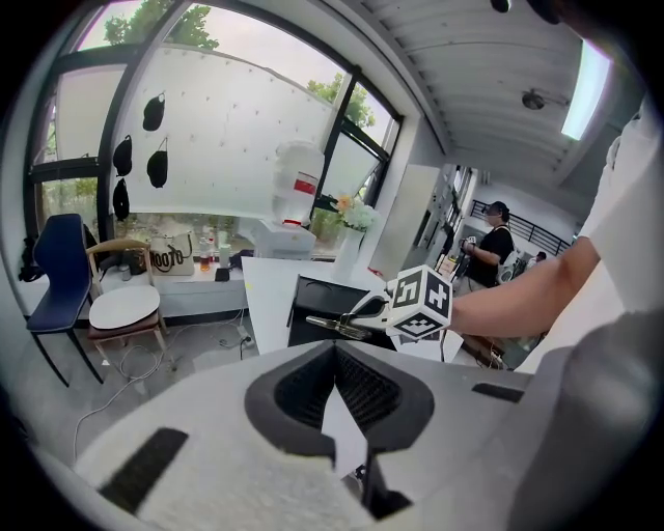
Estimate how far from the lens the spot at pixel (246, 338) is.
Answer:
approximately 0.991 m
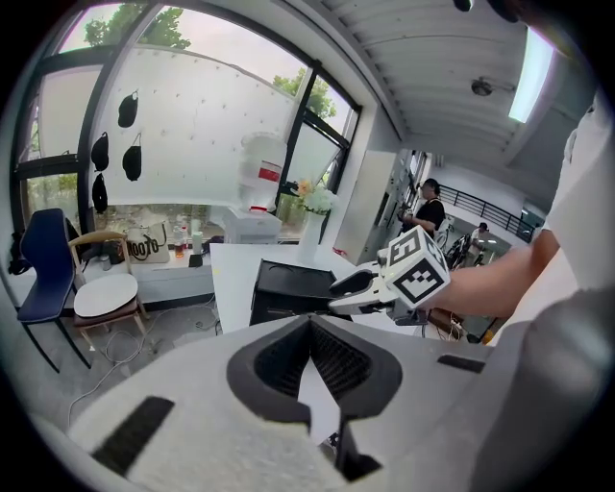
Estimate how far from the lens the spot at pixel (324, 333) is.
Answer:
approximately 0.084 m
